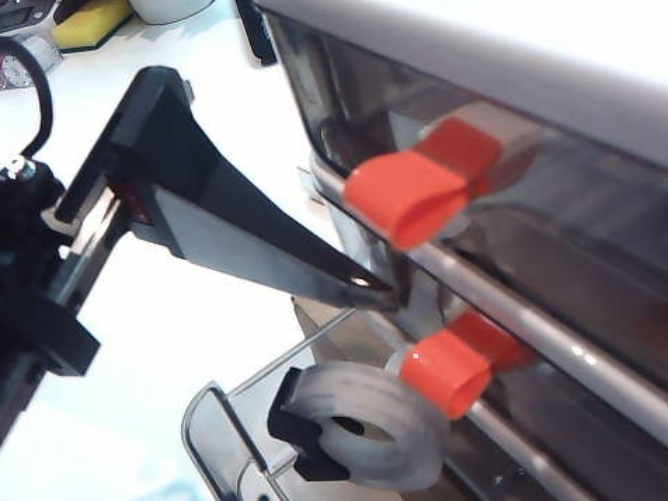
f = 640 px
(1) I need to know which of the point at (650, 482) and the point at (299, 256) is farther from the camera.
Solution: The point at (299, 256)
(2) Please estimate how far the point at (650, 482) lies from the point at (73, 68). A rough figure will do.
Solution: Around 893 mm
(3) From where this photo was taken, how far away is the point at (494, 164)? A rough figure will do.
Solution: Around 101 mm
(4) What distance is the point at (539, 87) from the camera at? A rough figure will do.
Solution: Around 80 mm
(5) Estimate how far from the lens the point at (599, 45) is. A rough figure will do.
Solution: Around 74 mm
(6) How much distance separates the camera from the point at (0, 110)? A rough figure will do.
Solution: Around 812 mm
